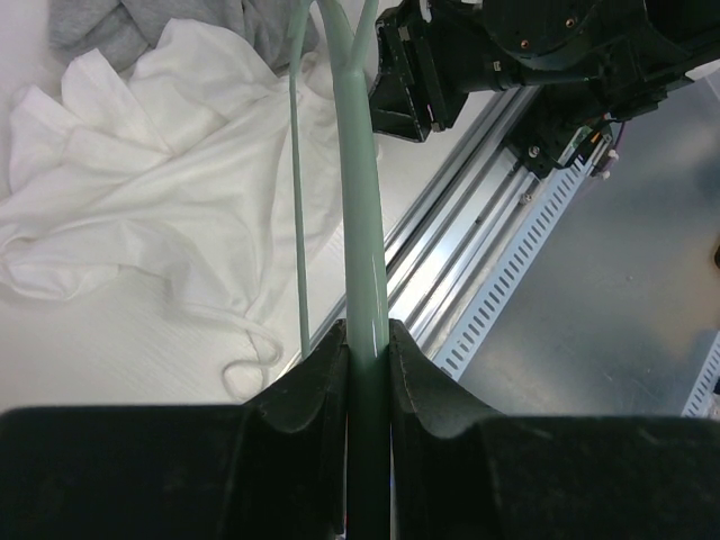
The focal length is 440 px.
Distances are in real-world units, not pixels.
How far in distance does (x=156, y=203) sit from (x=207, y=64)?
11.5cm

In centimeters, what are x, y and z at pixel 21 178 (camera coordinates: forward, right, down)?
(31.3, -24.7, -6.6)

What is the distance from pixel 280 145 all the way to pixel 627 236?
461 millimetres

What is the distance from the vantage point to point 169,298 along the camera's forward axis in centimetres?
35.3

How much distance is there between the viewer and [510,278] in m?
0.492

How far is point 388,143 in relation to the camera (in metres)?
0.438

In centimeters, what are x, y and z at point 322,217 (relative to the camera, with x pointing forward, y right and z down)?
(40.7, -4.0, -4.9)

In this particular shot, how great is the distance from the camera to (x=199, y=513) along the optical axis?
1.17 inches

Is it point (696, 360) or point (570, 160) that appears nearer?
point (570, 160)

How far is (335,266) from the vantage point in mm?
412

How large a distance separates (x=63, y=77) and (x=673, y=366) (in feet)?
2.468

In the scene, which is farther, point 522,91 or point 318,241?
point 522,91

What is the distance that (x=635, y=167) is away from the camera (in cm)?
58.2

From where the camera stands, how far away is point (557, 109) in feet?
1.656

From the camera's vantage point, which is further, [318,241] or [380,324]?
[318,241]

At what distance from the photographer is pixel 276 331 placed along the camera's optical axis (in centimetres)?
38.8

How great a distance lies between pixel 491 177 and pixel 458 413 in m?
0.452
